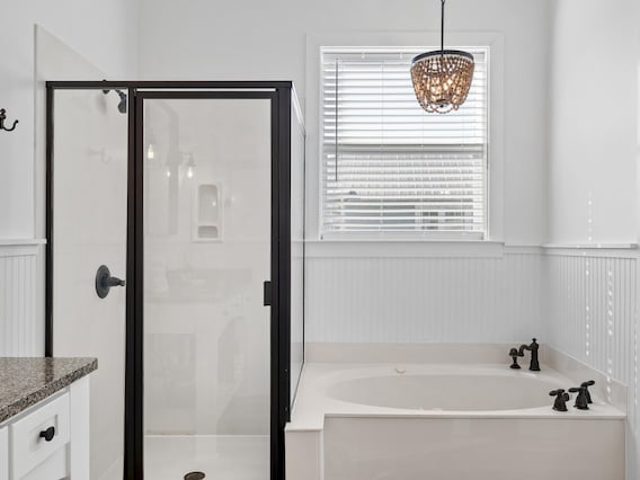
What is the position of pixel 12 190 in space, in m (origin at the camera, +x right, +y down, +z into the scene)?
(-1.10, -0.18, 2.07)

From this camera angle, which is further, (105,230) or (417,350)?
(417,350)

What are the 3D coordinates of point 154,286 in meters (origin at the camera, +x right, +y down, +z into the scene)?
(-0.65, 0.18, 2.28)

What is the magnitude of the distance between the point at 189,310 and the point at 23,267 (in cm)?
62

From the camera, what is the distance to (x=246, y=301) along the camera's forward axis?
89.3 inches

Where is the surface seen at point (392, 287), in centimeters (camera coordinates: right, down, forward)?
(41, 27, 324)

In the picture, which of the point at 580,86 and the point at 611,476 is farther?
the point at 580,86

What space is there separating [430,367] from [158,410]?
1543mm

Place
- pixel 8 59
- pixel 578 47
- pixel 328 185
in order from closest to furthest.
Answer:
pixel 8 59
pixel 578 47
pixel 328 185

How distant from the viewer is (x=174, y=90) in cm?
224

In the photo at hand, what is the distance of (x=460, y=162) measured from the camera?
3296 millimetres

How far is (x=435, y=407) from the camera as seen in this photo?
3064 mm

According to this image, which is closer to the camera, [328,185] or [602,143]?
[602,143]

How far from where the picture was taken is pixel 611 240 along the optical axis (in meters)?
2.46

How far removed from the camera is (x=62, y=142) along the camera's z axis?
228 cm

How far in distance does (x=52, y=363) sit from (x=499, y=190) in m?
2.51

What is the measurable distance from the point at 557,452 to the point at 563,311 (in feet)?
2.73

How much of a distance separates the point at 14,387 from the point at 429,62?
1985mm

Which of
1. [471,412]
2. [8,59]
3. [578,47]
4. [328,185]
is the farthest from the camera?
[328,185]

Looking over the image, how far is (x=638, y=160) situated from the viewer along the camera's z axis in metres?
2.20

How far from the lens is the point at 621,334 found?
2.35 m

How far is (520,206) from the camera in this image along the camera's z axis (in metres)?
3.23

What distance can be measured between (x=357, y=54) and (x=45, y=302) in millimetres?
2119
